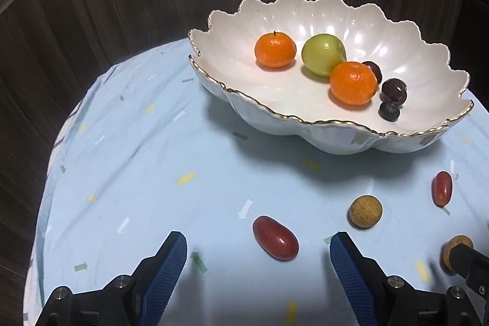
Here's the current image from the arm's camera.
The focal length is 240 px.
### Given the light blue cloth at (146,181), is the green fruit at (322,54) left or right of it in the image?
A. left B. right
B.

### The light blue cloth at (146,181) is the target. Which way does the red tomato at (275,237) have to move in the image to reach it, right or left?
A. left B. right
A.

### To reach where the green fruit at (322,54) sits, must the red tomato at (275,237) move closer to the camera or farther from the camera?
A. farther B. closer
A.

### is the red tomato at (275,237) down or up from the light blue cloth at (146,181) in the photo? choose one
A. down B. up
A.

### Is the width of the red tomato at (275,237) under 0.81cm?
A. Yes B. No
B.

